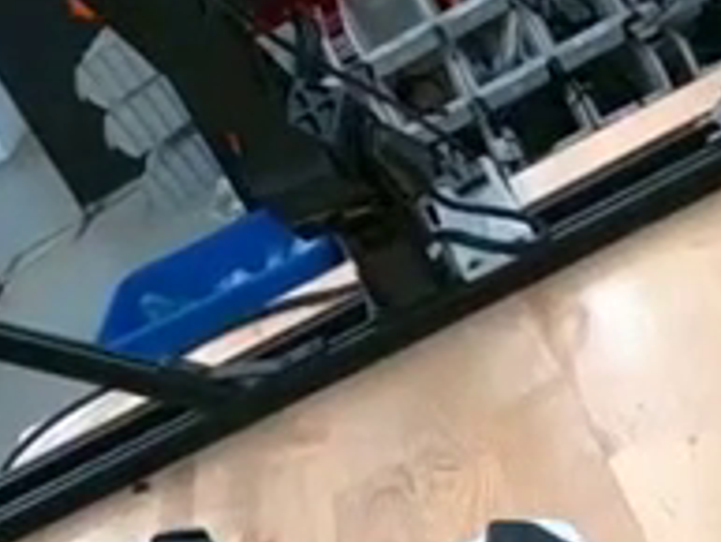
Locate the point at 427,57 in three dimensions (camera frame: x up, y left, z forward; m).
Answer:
(0.409, -0.120, 2.415)

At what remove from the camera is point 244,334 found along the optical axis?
0.917 meters

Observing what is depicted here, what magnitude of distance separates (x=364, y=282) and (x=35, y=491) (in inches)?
11.17

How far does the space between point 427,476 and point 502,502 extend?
0.062 meters

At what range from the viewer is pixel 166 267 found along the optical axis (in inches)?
114.03

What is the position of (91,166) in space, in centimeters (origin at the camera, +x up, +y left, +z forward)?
(42.2, 110.8, 488.2)

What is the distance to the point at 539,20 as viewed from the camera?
7.823 ft

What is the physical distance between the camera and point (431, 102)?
248.0cm

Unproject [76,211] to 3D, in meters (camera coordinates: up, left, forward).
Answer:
(0.250, 1.218, 5.068)

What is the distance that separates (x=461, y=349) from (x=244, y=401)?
0.487ft

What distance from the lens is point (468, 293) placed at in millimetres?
769

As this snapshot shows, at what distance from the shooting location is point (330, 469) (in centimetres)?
69.3

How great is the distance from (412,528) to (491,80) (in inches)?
73.85

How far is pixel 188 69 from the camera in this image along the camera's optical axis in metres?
0.665

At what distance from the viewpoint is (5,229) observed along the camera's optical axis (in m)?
5.116

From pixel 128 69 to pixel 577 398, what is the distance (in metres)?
2.431

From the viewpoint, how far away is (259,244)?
2826mm
